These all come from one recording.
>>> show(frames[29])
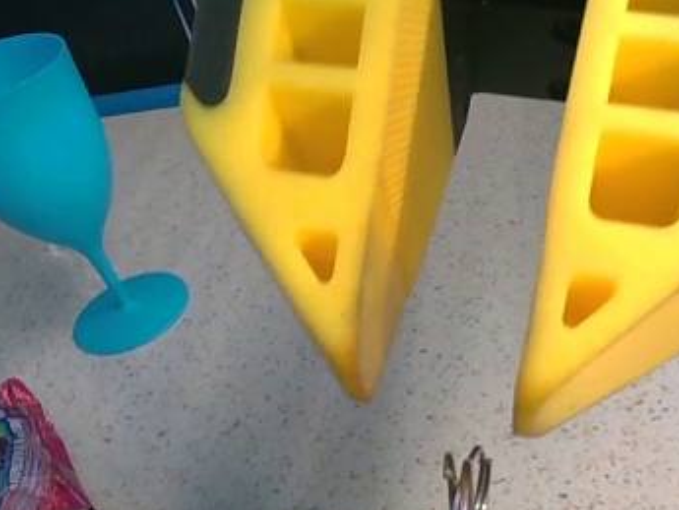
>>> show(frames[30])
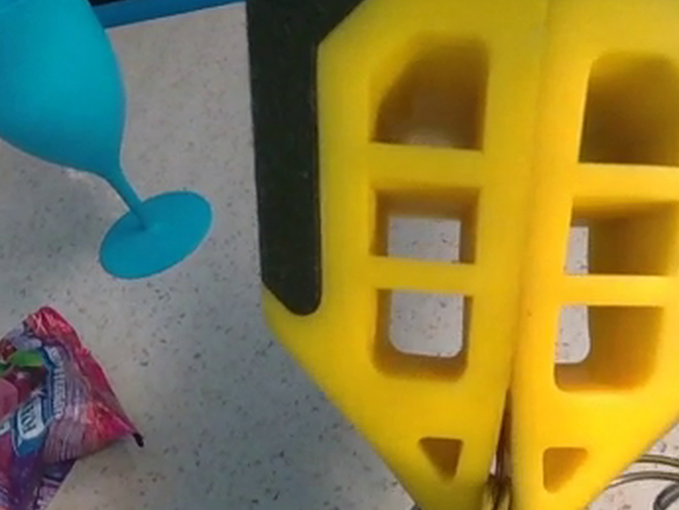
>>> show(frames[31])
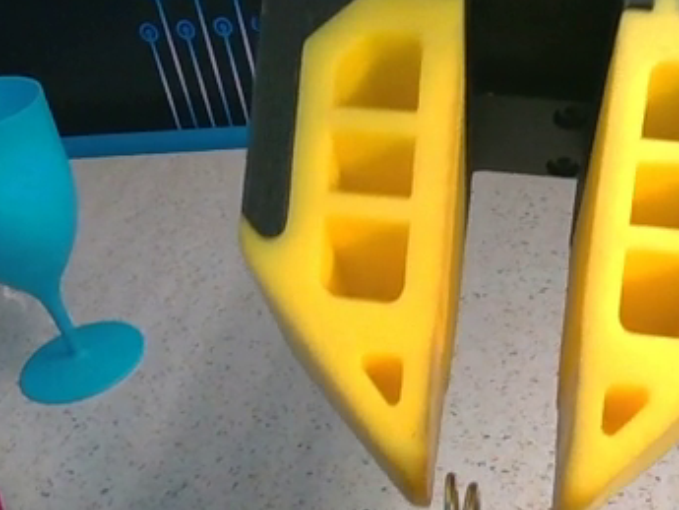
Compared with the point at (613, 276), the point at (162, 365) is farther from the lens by 15.4 inches.
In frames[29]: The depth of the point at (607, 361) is 3.1 inches.
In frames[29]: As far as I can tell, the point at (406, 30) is 3.7 inches from the camera.
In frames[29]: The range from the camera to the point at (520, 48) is 5.4 inches.
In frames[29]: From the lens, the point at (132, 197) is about 24.9 inches away.
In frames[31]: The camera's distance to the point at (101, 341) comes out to 19.8 inches.
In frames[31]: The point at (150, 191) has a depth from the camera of 26.9 inches.
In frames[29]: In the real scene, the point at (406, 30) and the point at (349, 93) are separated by 0.5 inches, point to point.
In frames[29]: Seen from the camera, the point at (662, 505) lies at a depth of 11.5 inches.
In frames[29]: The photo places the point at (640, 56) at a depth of 3.2 inches.
